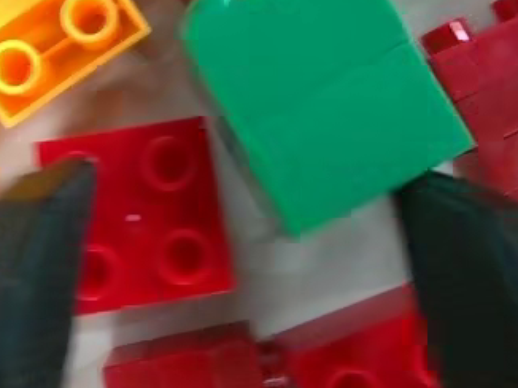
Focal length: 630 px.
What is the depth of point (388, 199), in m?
0.119
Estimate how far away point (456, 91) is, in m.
0.111
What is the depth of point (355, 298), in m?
0.118
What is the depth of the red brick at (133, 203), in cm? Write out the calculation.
Physical span ≈ 3.0 cm
Edges: (119, 128), (152, 304)
Apparent span = sqrt((152 - 119)^2 + (304 - 128)^2) = 179 px
Depth = focal length * physical span / apparent span = 630 * 3.0 / 179 = 10.6 cm
